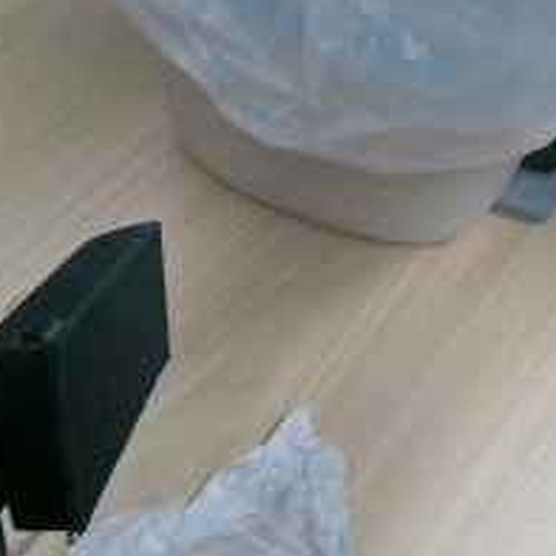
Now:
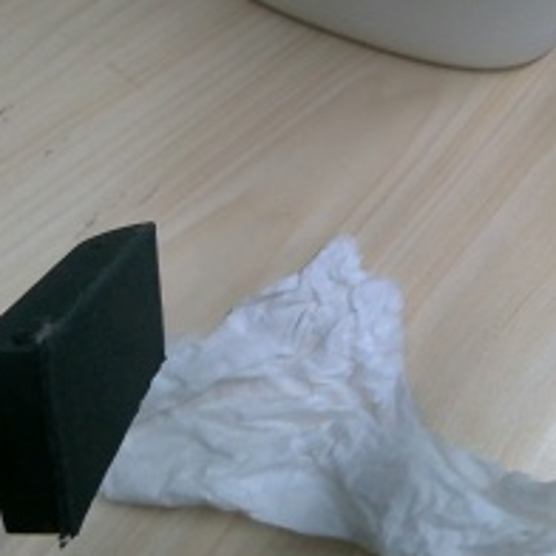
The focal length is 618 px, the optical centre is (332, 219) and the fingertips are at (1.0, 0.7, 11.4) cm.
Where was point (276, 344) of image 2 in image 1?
[246, 505]
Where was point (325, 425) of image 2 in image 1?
out of view
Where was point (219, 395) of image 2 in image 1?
[201, 551]
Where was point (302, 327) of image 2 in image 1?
[266, 490]
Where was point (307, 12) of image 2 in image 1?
[272, 197]
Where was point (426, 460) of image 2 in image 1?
out of view
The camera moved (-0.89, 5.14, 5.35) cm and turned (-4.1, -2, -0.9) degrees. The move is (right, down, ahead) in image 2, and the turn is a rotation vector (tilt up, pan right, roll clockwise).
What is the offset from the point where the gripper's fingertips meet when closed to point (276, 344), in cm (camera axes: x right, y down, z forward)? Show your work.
In image 1: (246, 505)
Lens distortion: small
Without the rotation = (246, 505) rotated by (4.1, 2, 0.9) degrees = (266, 451)
Parallax in y = 451 - 344 = 107 px
Pixels from centre = 451 - 219 = 232 px
Depth = (focal length * move down - pixels from centre * move ahead) / parallax = (618 * 5.14 - 232 * 5.35) / 107 = (3176.52 - 1241.2) / 107 = 1935.32 / 107 = 18.1 cm
Right of the camera = (x - centre x) * depth / focal length = (276 - 332) * 18.1 / 618 = -1.6 cm
Down from the camera = (y - centre y) * depth / focal length = (344 - 219) * 18.1 / 618 = 3.7 cm
From the fingertips = (right, down, depth) - fingertips = (-1.6, 3.7, 18.1) - (1.0, 0.7, 11.4) = (-2.6, 3.0, 6.7) cm
If I closed now, would that point be between the fingertips? no
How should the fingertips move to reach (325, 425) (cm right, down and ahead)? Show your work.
In image 1: out of view, so can't triangulate
Estimated depth ~ 16.7 cm
Right of the camera = (x - centre x) * depth / focal length = (325 - 332) * 16.7 / 618 = -0.2 cm
Down from the camera = (y - centre y) * depth / focal length = (425 - 219) * 16.7 / 618 = 5.6 cm
From the fingertips = (right, down, depth) - fingertips = (-0.2, 5.6, 16.7) - (1.0, 0.7, 11.4) = (-1.2, 4.9, 5.3) cm
If I closed now, would that point be between the fingertips? no
